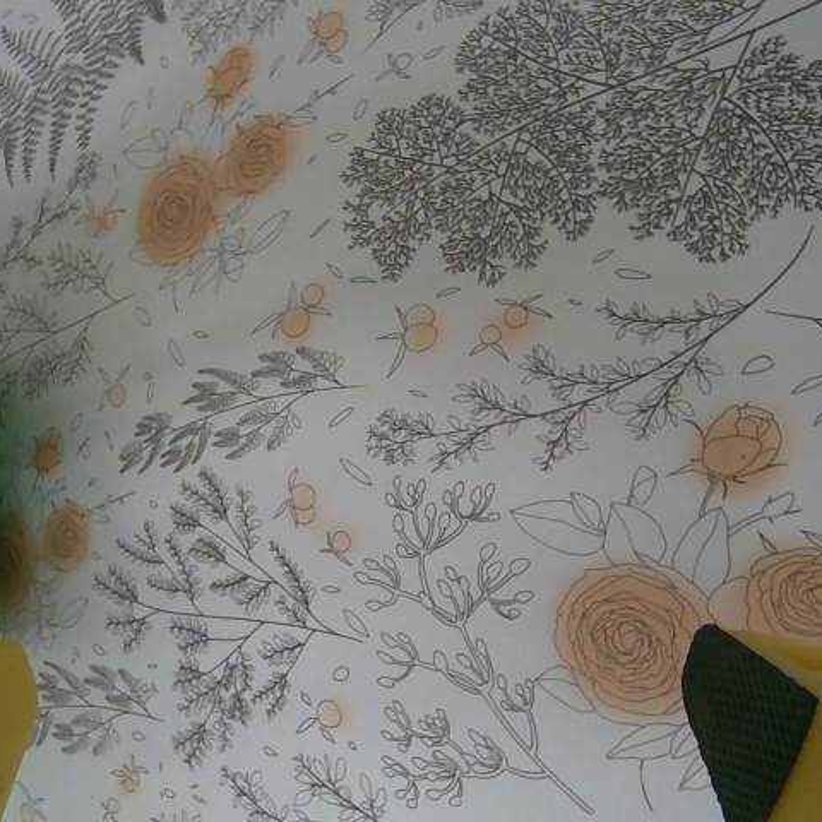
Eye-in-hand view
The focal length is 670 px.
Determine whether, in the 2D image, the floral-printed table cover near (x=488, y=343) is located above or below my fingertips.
Above.
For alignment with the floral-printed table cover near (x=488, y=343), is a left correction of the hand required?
No.
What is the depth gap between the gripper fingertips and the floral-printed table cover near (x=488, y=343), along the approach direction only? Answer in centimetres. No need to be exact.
12
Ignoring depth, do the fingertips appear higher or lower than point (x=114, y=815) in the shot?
Higher.
